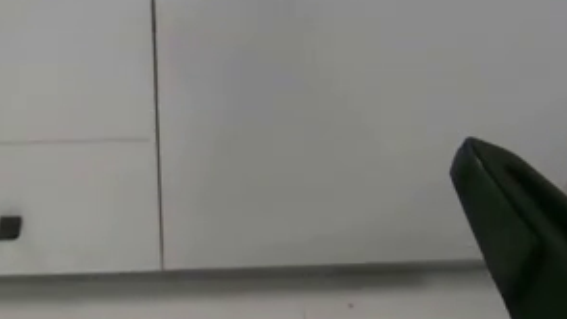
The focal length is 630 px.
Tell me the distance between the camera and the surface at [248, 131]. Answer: 511 millimetres.
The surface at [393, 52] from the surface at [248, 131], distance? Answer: 125 millimetres.
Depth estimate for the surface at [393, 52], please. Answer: 474 millimetres.
